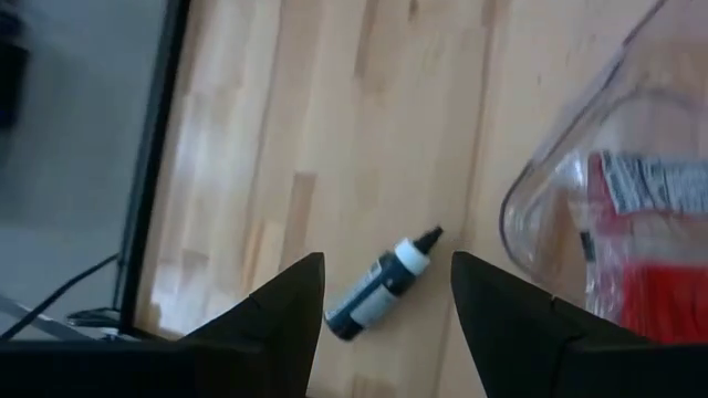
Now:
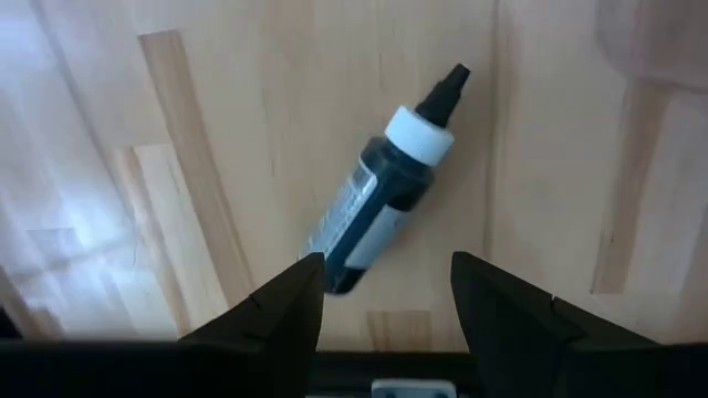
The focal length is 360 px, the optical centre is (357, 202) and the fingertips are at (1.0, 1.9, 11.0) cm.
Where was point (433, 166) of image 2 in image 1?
[416, 275]
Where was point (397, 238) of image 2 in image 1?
[387, 317]
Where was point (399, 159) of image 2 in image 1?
[398, 265]
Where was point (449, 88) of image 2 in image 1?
[429, 235]
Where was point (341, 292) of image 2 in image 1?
[343, 337]
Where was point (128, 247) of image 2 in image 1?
[232, 276]
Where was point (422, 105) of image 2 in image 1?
[416, 240]
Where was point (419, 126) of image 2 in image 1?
[411, 249]
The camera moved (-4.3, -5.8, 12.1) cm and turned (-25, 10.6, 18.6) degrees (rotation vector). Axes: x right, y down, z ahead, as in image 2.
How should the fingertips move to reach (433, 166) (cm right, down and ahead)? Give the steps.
Match in image 1: (416, 275)
Lens distortion: small
Corrected for the turn = (416, 275) rotated by (25, -10.6, -18.6) degrees = (344, 106)
Parallax in x = 344 − 433 = -89 px
Pixels from centre = 344 − 357 = -13 px
Depth = (focal length × move right − pixels from centre × move ahead) / parallax = (360 × (-4.3) − (-13) × 12.1) / (-89) = (-1548 − (-157.3)) / (-89) = -1390.7 / (-89) = 15.6 cm
Right of the camera = (x − centre x) × depth / focal length = (433 − 357) × 15.6 / 360 = 3.3 cm
Down from the camera = (y − centre y) × depth / focal length = (166 − 202) × 15.6 / 360 = -1.6 cm
Offset = (right, down, depth) − fingertips = (3.3, -1.6, 15.6) − (1.0, 1.9, 11.0) = (2.3, -3.5, 4.6) cm
Is that point where the fingertips would close? no
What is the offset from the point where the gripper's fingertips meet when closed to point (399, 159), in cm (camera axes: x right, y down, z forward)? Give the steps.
Match in image 1: (398, 265)
Lens distortion: small
Corrected for the turn = (398, 265) rotated by (25, -10.6, -18.6) degrees = (324, 102)
Parallax in x = 324 − 399 = -75 px
Pixels from centre = 324 − 357 = -33 px
Depth = (focal length × move right − pixels from centre × move ahead) / parallax = (360 × (-4.3) − (-33) × 12.1) / (-75) = (-1548 − (-399.3)) / (-75) = -1148.7 / (-75) = 15.3 cm
Right of the camera = (x − centre x) × depth / focal length = (399 − 357) × 15.3 / 360 = 1.8 cm
Down from the camera = (y − centre y) × depth / focal length = (159 − 202) × 15.3 / 360 = -1.8 cm
Offset = (right, down, depth) − fingertips = (1.8, -1.8, 15.3) − (1.0, 1.9, 11.0) = (0.8, -3.7, 4.3) cm
Is that point where the fingertips would close? no
